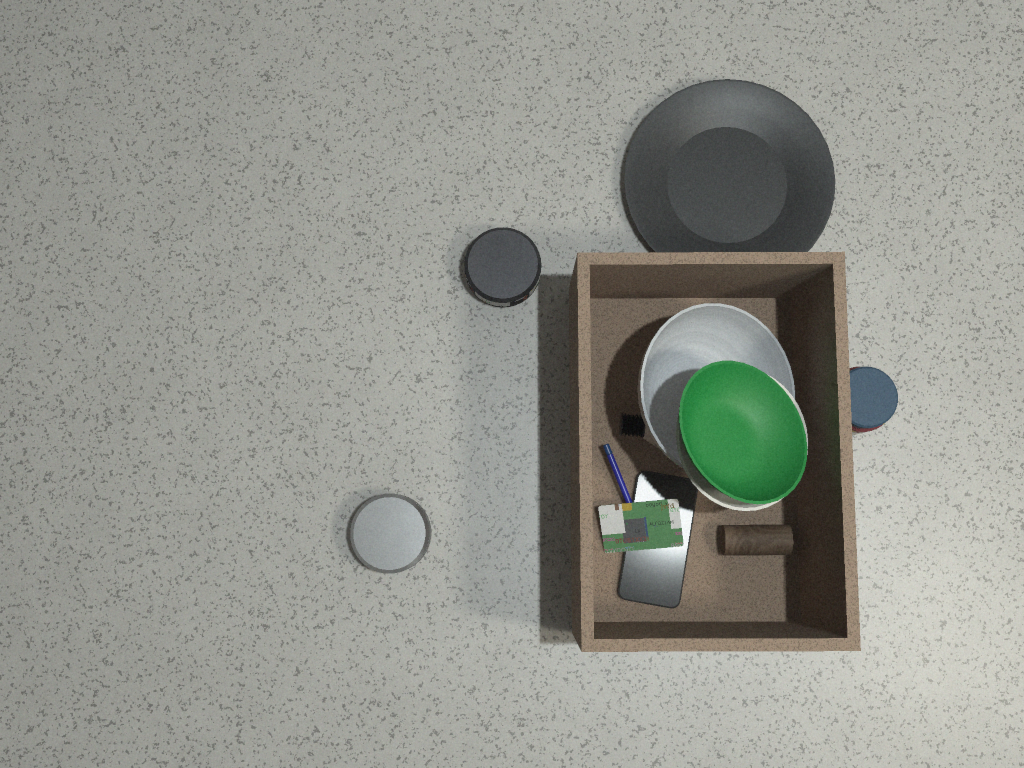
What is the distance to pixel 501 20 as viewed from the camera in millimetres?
1274

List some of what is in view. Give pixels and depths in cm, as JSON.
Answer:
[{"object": "can", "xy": [502, 267], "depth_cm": 120.3}]

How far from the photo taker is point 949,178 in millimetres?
1250

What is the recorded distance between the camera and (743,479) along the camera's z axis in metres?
1.071

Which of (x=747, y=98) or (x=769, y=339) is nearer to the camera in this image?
(x=769, y=339)

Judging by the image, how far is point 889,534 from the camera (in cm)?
120.2

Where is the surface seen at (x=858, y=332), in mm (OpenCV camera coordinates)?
(388, -58, 1229)

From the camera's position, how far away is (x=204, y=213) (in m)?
1.247

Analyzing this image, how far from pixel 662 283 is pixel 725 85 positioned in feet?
0.866

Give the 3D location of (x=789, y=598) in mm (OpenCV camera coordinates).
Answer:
(301, 233, 1191)

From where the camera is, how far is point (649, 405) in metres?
1.134

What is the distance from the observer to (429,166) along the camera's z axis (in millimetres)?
1253

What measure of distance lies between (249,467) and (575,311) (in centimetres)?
40.6

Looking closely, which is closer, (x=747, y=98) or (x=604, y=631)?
(x=604, y=631)

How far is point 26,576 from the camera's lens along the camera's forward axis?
119.8cm

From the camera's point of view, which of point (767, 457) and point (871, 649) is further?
point (871, 649)

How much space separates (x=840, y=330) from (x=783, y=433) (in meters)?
0.116

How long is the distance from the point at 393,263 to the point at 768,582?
1.787 feet
